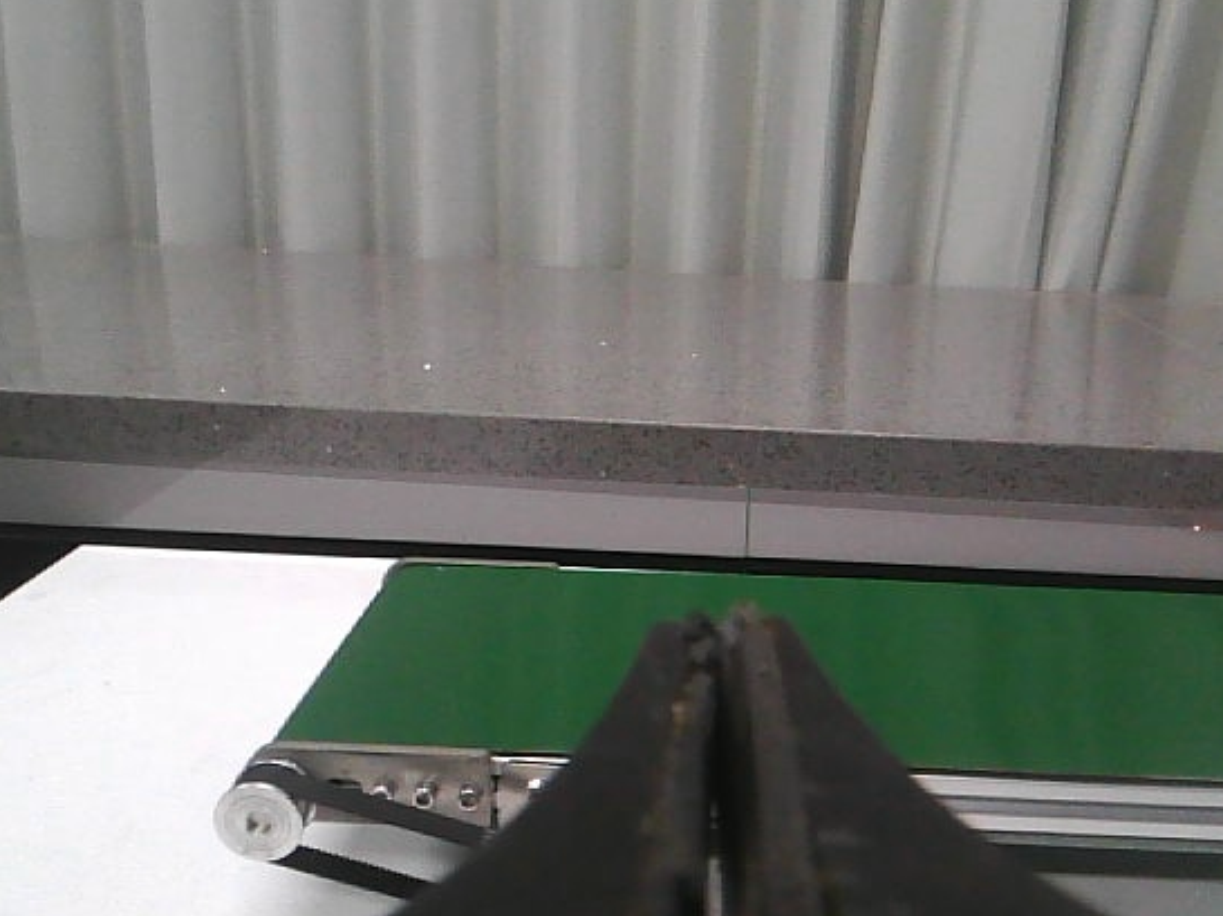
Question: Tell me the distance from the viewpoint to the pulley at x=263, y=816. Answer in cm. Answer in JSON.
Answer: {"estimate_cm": 34.5}

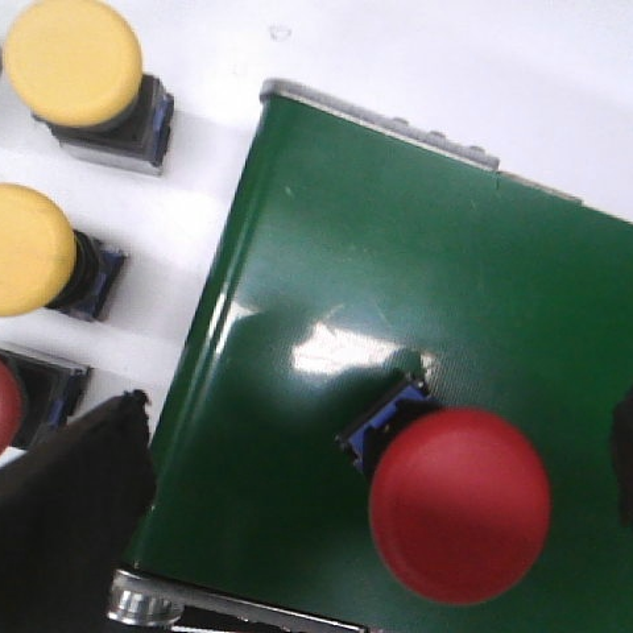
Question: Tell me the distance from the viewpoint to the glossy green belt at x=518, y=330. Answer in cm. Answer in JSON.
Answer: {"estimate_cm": 21.4}

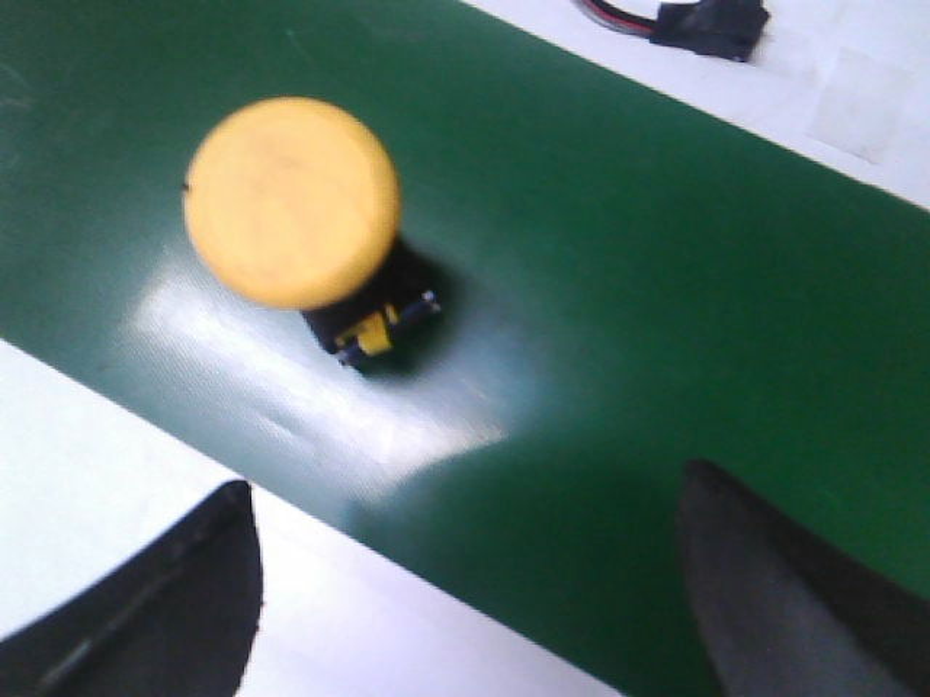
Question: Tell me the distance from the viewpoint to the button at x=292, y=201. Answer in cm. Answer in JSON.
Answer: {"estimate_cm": 11.3}

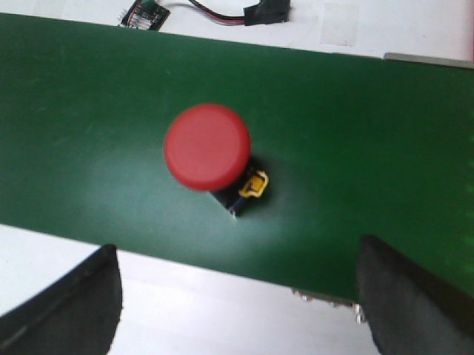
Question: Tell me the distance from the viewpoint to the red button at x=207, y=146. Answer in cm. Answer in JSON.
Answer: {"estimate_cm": 15.7}

